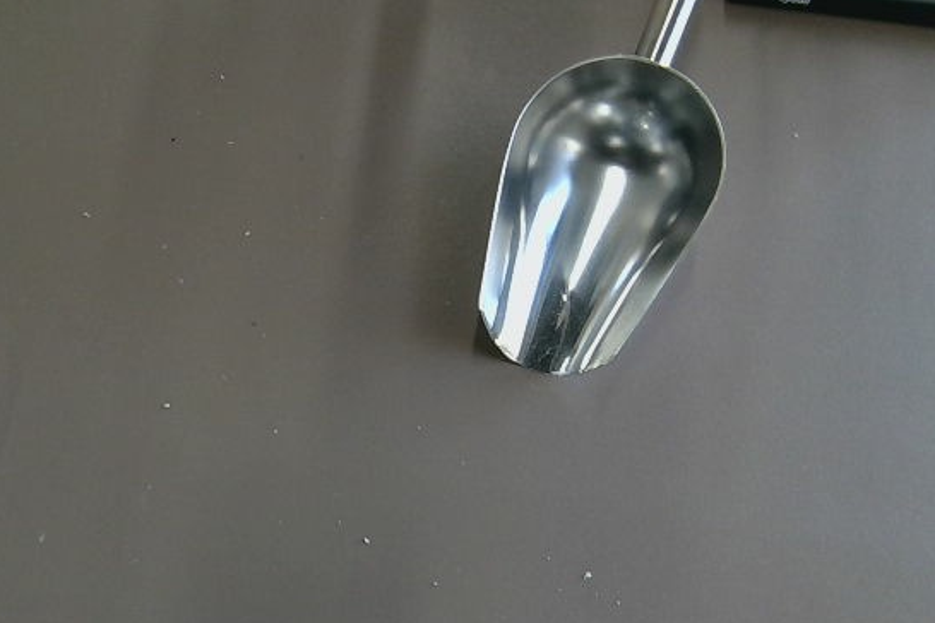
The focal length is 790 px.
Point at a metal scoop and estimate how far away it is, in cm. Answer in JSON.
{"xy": [595, 235], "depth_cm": 37.3}
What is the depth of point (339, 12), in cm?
43.1
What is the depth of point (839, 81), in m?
0.41
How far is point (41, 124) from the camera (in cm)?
42.4
